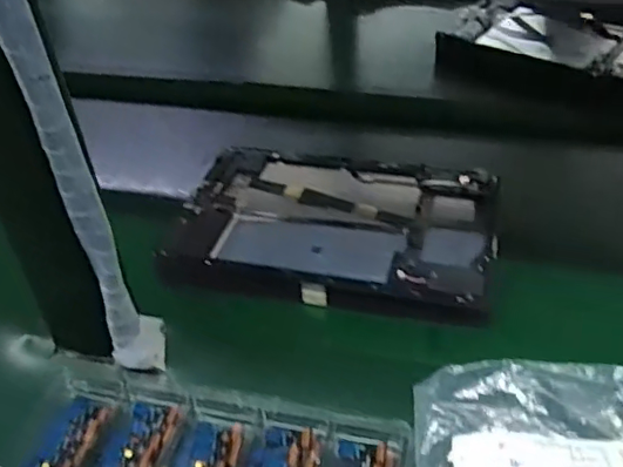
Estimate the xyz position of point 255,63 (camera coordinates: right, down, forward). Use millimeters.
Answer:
(-126, -381, 1480)

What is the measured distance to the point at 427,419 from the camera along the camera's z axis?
36.1 centimetres

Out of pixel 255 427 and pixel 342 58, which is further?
pixel 342 58

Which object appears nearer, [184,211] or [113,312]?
[113,312]

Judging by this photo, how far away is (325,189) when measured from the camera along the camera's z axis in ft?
1.704

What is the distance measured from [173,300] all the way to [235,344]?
5.3 cm

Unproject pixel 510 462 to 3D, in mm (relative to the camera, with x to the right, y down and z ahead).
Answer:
(101, 116, 327)

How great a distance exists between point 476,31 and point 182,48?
0.839 m

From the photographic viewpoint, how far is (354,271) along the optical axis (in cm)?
44.7

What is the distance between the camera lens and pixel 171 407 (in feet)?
1.272

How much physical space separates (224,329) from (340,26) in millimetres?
595

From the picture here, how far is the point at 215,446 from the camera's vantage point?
36.7 cm

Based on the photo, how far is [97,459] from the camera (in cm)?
36.1

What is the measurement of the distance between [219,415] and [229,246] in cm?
13.4

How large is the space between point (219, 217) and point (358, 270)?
0.119 m

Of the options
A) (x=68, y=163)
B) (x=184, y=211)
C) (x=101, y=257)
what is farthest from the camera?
(x=184, y=211)

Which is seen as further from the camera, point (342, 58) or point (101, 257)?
point (342, 58)

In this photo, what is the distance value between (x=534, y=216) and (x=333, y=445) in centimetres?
80.3

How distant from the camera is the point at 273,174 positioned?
0.541m

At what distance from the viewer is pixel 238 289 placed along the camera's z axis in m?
0.456

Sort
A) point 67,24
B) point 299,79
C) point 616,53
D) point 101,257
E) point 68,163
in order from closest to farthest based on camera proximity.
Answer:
point 68,163 → point 101,257 → point 616,53 → point 67,24 → point 299,79

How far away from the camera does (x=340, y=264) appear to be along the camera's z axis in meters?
0.454

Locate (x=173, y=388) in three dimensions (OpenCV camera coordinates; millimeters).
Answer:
(-84, 95, 404)
